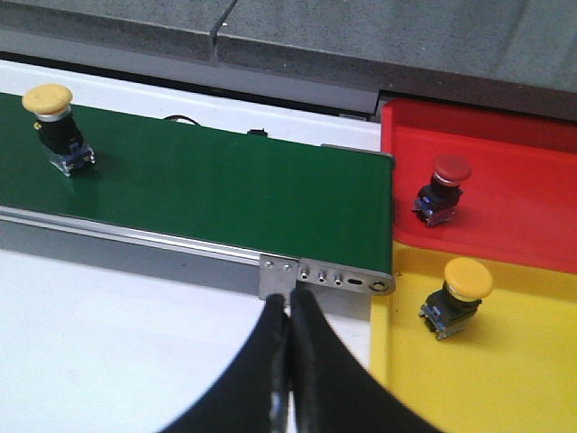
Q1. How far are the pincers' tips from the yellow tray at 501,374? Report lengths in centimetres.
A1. ~33.8 centimetres

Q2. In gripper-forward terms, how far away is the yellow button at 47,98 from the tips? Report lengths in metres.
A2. ~0.278 metres

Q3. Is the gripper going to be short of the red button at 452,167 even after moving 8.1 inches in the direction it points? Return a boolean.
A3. true

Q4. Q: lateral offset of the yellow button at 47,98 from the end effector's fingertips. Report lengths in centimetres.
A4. 20.2 centimetres left

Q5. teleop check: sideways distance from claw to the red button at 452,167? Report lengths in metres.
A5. 0.160 metres right

